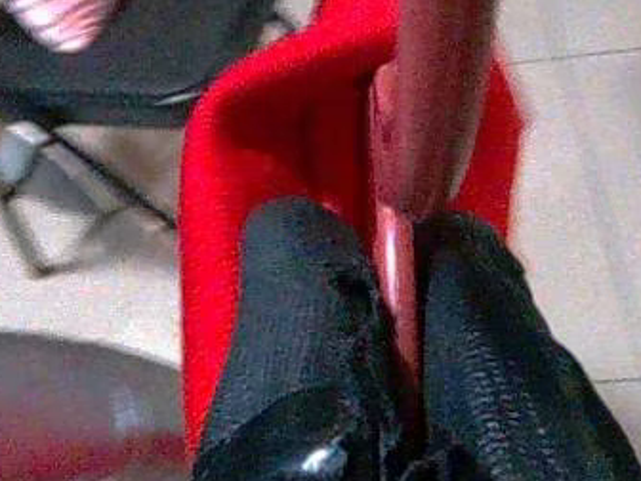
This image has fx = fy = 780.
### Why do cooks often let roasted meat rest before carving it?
Resting helps the meat keep more of its juices when it is cut.

### please estimate depth for the black chair @ (134, 27)
~86.1 cm.

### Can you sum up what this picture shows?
Two dark, fabric-covered gripper fingers reach toward bright red fabric beside a shiny brownish-red bar, with a black folding chair on a pale tiled floor behind.

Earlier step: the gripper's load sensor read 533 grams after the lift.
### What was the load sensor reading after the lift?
533 grams

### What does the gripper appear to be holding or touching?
Apparently the bright red fabric or the reddish bar

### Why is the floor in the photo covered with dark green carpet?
It isn't; the floor is pale and tiled.

